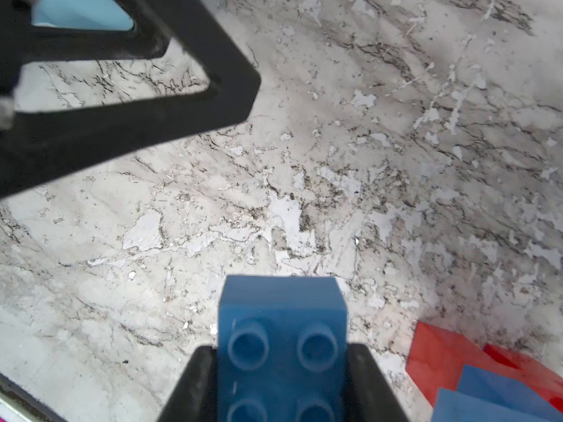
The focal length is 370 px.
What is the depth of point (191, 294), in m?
0.244
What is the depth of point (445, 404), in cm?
14.2
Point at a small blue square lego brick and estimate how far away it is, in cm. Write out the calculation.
Location: (281, 316)
Edges: (217, 356), (344, 358)
Span in the image = √((344 - 217)² + (358 - 356)²) = 127 px
Real span ≈ 2.9 cm
Depth = focal length · real span / span in the image = 370 · 2.9 / 127 = 8.4 cm
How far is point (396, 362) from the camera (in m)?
0.244
